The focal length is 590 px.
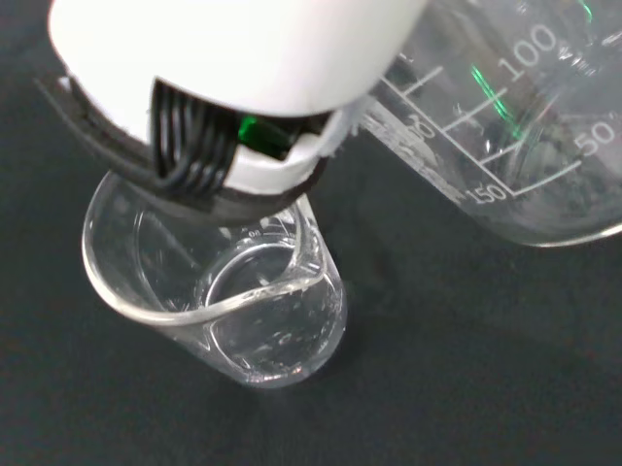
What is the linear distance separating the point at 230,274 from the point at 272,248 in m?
0.023

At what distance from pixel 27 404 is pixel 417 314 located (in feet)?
0.588

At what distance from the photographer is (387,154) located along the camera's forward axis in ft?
0.937

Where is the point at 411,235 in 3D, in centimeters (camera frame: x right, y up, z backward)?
(4.4, -0.1, -26.6)

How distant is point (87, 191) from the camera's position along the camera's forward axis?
1.036 feet

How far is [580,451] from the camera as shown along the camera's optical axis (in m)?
0.217

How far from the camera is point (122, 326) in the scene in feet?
0.911

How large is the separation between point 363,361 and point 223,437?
0.216ft

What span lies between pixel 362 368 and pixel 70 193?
18.2cm

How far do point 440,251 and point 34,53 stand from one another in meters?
0.279

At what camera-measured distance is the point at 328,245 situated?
274 millimetres

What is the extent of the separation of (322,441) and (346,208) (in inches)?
4.11

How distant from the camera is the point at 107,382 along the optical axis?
267 millimetres

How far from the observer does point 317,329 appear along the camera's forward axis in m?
0.251

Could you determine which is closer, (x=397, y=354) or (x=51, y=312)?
(x=397, y=354)

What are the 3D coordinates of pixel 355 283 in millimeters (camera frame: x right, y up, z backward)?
(18, -22, -262)

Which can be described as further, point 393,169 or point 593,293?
point 393,169

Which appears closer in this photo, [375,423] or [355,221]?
[375,423]

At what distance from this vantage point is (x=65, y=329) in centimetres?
28.3

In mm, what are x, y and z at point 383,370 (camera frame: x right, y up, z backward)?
(29, -56, -244)

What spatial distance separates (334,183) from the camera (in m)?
0.286
